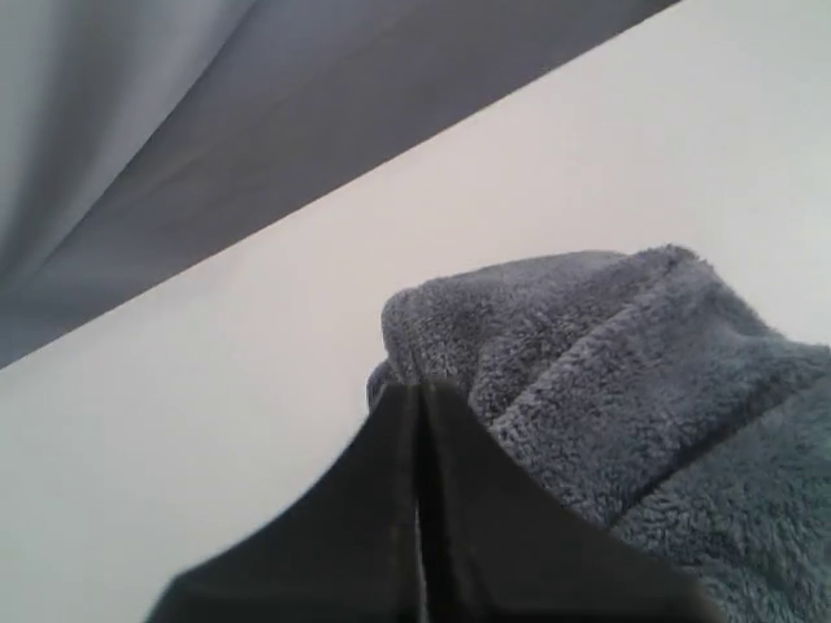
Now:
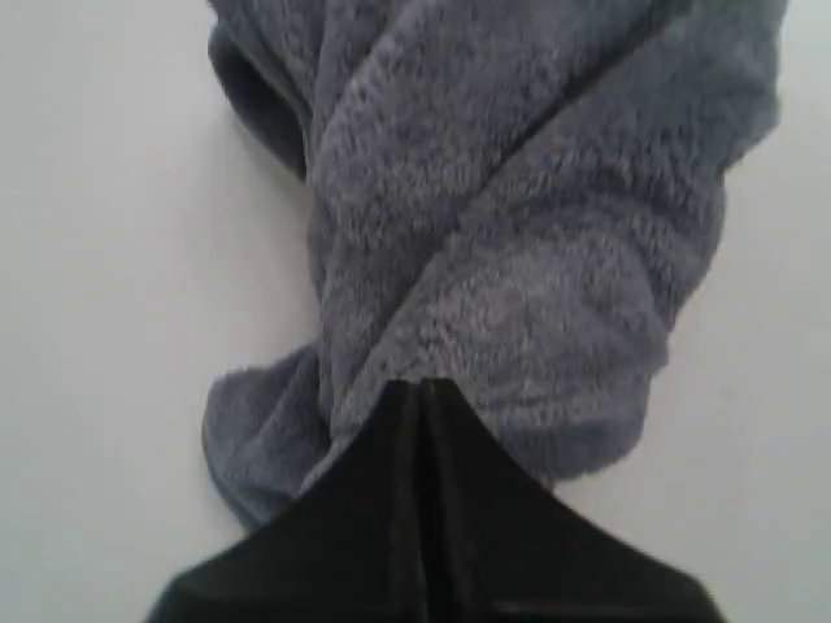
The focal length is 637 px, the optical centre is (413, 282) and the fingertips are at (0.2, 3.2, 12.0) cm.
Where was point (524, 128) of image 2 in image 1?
[643, 484]
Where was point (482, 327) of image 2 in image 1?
out of view
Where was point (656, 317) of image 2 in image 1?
out of view
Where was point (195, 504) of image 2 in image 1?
out of view
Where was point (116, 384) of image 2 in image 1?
out of view
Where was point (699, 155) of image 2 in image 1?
[806, 533]
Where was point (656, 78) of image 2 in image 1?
[759, 456]
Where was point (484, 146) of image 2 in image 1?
[608, 494]
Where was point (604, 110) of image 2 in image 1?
[713, 478]
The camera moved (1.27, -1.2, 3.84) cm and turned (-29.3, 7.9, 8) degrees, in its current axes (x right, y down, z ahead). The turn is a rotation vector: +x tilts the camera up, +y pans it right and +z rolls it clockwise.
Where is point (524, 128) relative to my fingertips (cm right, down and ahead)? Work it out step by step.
In image 1: (643, 484)
Lens distortion: small, but the point shifts too little to triangulate reliably
Depth by eye ≈ 16.5 cm
Right of the camera = (x − centre x) × depth / focal length = (524 − 413) × 16.5 / 637 = 2.9 cm
Down from the camera = (y − centre y) × depth / focal length = (128 − 282) × 16.5 / 637 = -4.0 cm
From the fingertips = (right, down, depth) − fingertips = (2.9, -4.0, 16.5) − (0.2, 3.2, 12.0) = (2.7, -7.2, 4.5) cm
Is that point where the fingertips would close? no
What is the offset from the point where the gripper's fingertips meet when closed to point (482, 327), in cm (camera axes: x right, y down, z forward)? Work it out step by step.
In image 1: out of view, so can't triangulate
Depth by eye ≈ 16.4 cm
Right of the camera = (x − centre x) × depth / focal length = (482 − 413) × 16.4 / 637 = 1.8 cm
Down from the camera = (y − centre y) × depth / focal length = (327 − 282) × 16.4 / 637 = 1.2 cm
From the fingertips = (right, down, depth) − fingertips = (1.8, 1.2, 16.4) − (0.2, 3.2, 12.0) = (1.6, -2.0, 4.4) cm
Is that point where the fingertips would close? no
